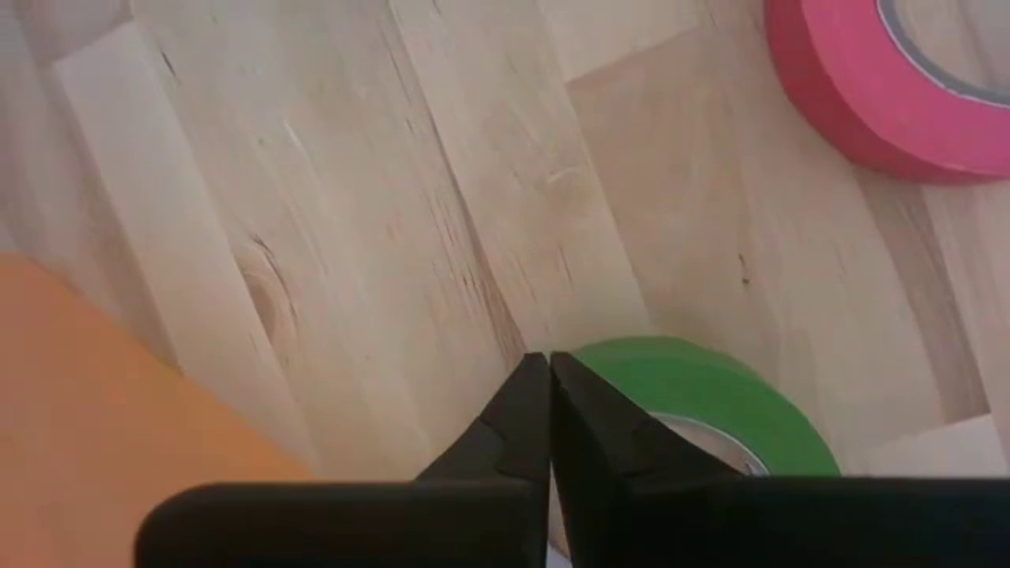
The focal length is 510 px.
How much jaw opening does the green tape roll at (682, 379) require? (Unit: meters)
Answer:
0.021 m
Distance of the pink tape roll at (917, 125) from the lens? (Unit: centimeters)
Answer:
13.6 cm
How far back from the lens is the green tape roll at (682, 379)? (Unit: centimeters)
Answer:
15.0 cm
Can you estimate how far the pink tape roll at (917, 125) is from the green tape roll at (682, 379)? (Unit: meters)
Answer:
0.093 m
